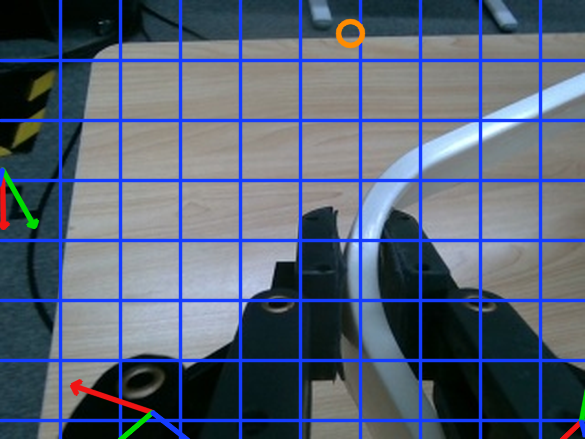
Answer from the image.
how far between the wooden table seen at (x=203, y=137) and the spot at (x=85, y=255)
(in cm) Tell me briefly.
Roughly 11.5 centimetres in a straight line.

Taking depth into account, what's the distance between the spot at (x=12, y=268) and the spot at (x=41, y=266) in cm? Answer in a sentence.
That's roughly 5.9 centimetres.

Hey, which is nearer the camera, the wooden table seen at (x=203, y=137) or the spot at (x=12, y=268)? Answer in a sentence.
The wooden table seen at (x=203, y=137) sits closer.

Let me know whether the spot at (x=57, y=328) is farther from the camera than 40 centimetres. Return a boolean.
false

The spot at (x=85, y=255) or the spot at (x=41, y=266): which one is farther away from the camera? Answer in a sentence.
I'd go with the spot at (x=41, y=266).

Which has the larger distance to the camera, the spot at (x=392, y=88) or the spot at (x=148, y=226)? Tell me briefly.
the spot at (x=392, y=88)

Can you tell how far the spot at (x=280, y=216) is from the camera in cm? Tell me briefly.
26.9 centimetres or so.

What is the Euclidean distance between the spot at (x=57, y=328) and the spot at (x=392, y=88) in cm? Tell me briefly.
About 30.1 centimetres apart.

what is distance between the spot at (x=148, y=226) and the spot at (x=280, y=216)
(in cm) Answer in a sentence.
That's roughly 8.5 centimetres.

